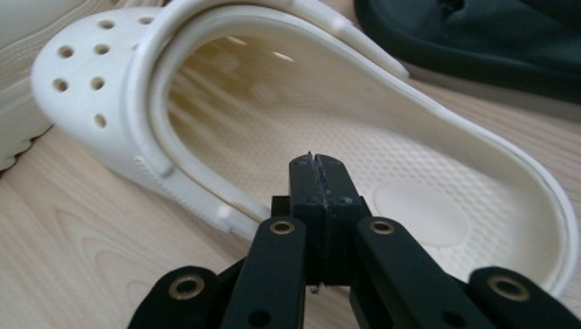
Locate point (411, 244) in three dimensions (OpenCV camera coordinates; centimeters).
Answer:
(2.7, 1.8, 6.7)

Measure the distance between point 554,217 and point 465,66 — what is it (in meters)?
0.088

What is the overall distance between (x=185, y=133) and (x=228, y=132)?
2.7 centimetres

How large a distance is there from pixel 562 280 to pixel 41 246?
0.904ft

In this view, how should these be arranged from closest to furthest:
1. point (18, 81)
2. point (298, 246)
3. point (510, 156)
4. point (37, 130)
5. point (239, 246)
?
point (298, 246), point (510, 156), point (239, 246), point (18, 81), point (37, 130)

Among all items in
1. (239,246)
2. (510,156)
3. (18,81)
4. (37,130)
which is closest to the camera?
(510,156)

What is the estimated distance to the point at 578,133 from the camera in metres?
0.156

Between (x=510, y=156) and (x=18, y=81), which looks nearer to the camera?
(x=510, y=156)

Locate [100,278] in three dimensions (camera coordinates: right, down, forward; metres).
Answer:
(-0.113, 0.069, 0.177)

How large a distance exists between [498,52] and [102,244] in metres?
0.255

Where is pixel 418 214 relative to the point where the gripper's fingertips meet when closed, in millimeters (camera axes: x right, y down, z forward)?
(59, 20, 43)

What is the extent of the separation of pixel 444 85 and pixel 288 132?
0.097 meters

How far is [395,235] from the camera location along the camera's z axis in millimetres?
70

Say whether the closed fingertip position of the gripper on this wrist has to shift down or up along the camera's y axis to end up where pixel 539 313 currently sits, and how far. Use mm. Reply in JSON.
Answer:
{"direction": "down", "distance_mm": 19}

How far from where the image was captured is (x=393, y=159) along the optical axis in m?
0.167

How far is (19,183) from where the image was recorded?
0.210 m

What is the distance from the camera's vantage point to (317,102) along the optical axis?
0.178m

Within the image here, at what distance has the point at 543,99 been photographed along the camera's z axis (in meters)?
0.164

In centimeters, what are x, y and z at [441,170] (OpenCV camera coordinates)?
(8.2, 0.3, 16.0)

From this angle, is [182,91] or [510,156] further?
[182,91]

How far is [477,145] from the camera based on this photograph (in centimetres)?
14.4

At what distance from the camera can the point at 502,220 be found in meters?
0.140

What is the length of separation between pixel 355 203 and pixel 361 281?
19 mm

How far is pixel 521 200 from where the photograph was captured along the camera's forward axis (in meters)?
0.137

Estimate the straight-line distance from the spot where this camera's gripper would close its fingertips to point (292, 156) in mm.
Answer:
68

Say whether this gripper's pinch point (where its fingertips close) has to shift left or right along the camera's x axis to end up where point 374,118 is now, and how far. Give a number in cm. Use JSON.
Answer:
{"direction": "right", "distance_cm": 4.0}

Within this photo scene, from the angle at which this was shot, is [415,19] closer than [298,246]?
No
